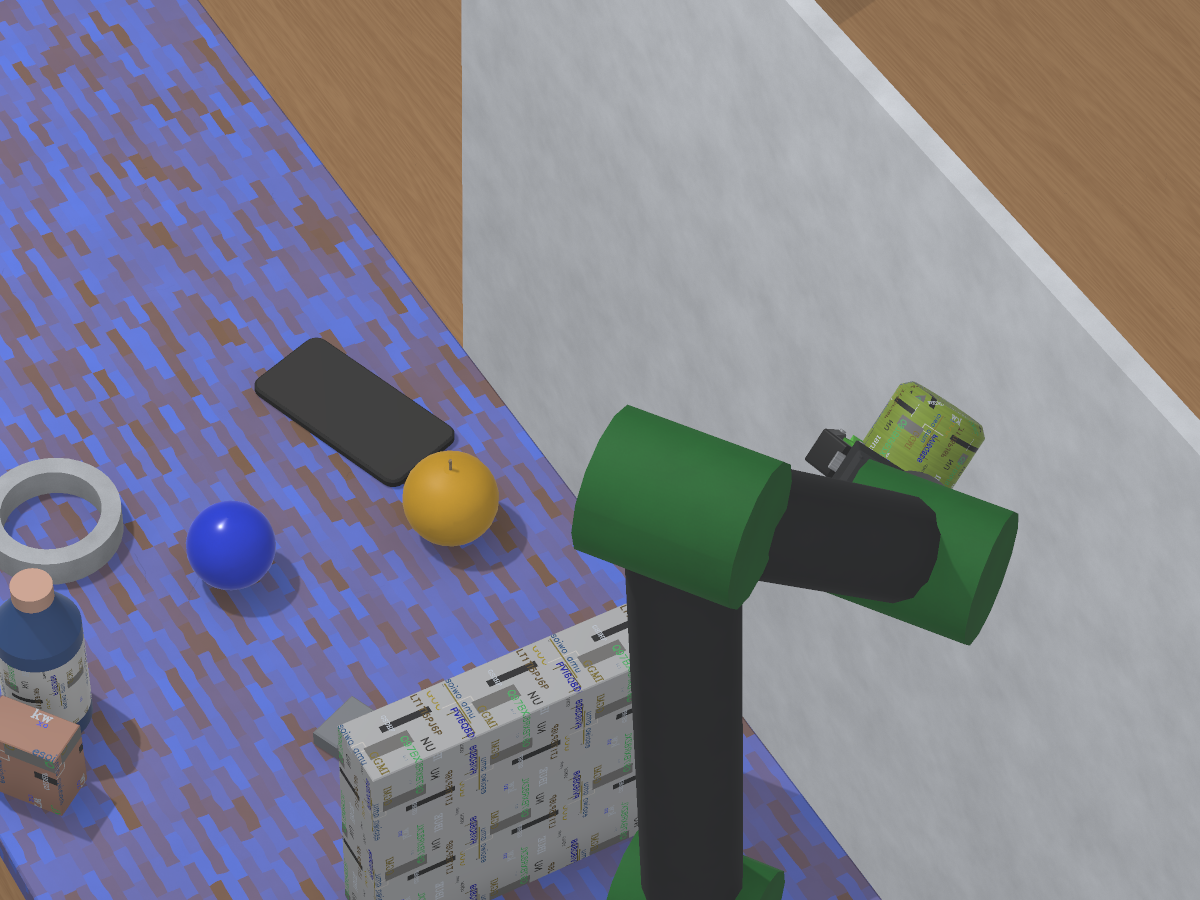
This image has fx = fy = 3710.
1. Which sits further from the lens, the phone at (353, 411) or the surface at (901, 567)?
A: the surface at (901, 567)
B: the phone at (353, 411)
B
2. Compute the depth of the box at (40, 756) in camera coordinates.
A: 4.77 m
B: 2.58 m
B
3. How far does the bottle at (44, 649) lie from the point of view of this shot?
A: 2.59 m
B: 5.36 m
A
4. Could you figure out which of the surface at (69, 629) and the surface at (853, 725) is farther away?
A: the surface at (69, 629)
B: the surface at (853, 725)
B
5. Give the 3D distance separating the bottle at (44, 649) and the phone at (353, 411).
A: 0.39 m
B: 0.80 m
A
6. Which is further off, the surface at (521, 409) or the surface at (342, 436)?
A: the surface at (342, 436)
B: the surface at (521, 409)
B
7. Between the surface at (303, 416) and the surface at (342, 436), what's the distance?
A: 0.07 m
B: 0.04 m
B
